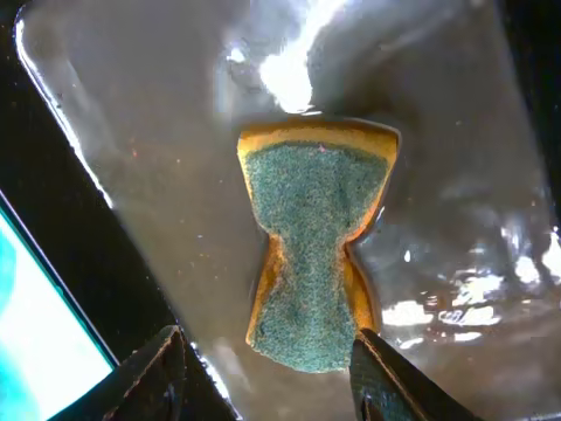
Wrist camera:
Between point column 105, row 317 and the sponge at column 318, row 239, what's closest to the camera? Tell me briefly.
Closer: the sponge at column 318, row 239

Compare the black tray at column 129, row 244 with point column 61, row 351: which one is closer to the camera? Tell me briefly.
The black tray at column 129, row 244, it seems.

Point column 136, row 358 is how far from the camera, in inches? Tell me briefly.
Approximately 2.9 inches.

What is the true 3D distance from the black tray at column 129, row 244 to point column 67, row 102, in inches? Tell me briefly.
Looks like 2.7 inches.

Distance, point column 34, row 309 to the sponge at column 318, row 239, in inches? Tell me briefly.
Roughly 7.1 inches in a straight line.

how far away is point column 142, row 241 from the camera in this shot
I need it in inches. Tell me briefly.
Roughly 6.9 inches from the viewpoint.

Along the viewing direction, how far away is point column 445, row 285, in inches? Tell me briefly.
6.3 inches, roughly.

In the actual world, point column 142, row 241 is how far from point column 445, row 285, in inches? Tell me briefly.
About 5.3 inches.

